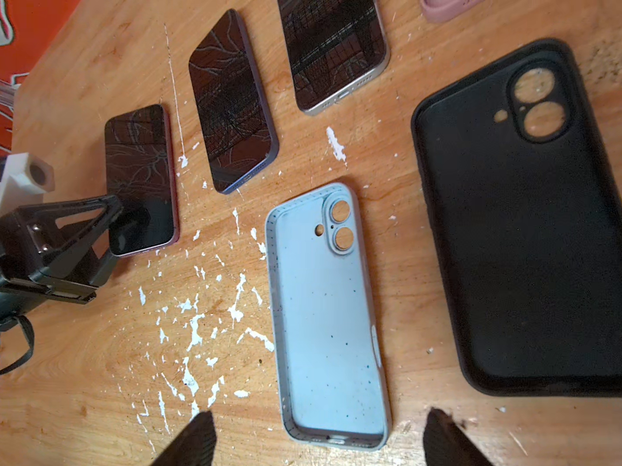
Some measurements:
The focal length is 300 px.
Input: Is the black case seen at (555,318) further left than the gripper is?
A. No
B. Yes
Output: A
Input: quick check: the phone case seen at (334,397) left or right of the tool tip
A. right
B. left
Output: A
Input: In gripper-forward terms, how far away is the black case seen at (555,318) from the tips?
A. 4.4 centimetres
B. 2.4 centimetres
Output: A
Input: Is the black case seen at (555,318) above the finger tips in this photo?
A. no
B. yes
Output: B
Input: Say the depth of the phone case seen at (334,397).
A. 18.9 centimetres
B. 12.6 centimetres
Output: A
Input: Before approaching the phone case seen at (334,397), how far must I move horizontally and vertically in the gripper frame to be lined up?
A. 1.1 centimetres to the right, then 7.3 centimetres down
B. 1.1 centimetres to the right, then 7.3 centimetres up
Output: A
